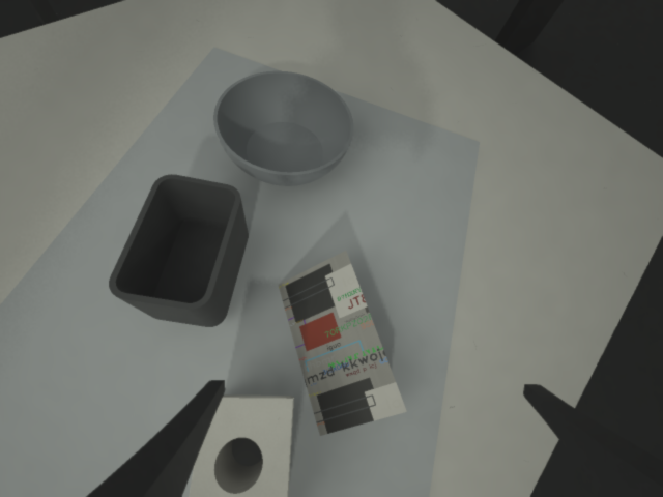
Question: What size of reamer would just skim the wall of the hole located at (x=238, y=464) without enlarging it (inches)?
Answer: 1 inch.

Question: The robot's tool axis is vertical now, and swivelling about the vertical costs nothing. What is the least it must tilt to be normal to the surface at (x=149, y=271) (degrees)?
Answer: 90°.

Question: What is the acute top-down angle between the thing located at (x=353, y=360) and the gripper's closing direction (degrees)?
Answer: 71°.

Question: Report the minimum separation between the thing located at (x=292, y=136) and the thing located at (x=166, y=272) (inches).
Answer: 1 inch.

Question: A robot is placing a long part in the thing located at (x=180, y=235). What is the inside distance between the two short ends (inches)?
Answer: 3 inches.

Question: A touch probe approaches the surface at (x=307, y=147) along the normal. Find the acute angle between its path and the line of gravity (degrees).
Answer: 0°.

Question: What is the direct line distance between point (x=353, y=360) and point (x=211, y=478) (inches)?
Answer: 4 inches.

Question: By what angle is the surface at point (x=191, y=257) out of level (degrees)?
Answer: 0°.

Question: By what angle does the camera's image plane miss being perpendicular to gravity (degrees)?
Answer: 26°.

